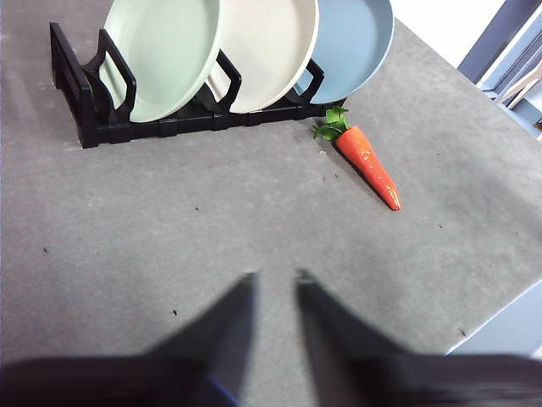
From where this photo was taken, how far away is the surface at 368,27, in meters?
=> 0.574m
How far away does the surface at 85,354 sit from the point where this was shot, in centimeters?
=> 29.3cm
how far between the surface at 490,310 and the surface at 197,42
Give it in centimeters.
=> 46.5cm
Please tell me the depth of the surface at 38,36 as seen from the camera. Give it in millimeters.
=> 514mm
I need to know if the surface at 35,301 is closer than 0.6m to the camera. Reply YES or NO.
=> YES
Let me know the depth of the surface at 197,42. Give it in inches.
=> 16.5in
